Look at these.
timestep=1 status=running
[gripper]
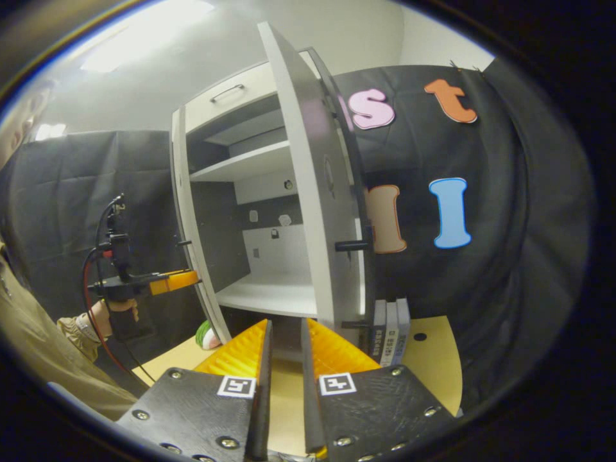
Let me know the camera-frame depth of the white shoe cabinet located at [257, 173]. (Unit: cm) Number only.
55.7
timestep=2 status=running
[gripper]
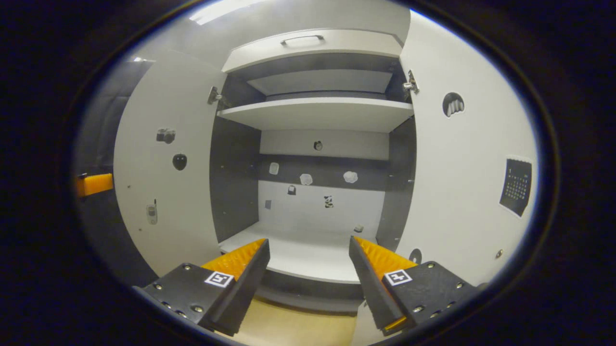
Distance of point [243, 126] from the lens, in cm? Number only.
41.1
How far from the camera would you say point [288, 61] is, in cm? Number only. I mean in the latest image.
27.0
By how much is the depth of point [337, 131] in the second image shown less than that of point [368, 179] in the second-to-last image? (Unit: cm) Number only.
29.4
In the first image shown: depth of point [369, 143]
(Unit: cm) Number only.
68.6
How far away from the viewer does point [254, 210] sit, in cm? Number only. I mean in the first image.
61.2
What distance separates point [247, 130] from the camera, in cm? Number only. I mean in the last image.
43.3
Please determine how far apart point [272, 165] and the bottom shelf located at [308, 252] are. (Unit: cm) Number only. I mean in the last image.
31.2
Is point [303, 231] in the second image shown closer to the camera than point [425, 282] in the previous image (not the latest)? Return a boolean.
True
